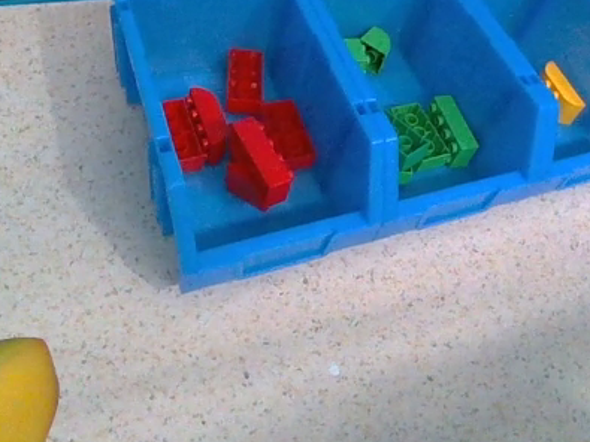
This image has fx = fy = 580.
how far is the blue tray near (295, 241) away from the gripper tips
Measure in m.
About 0.32 m
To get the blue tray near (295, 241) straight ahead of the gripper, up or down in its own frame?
Down
